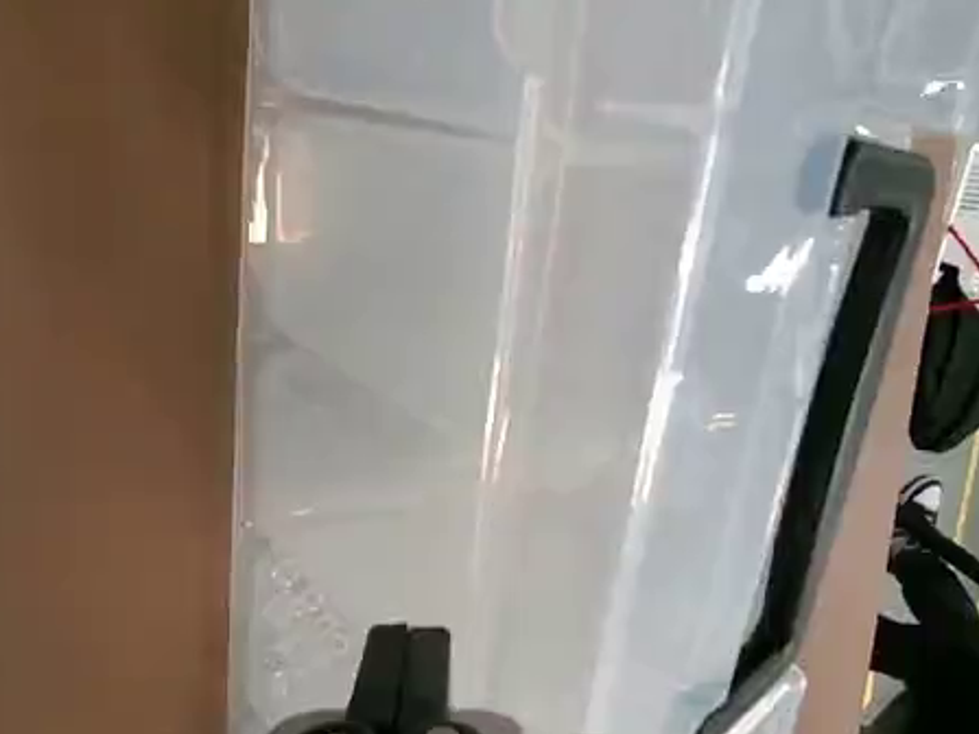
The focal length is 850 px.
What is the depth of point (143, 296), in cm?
20.2
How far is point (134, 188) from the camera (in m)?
0.192
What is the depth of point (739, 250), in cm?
32.0
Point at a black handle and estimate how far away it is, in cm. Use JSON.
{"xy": [883, 182], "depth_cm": 35.8}
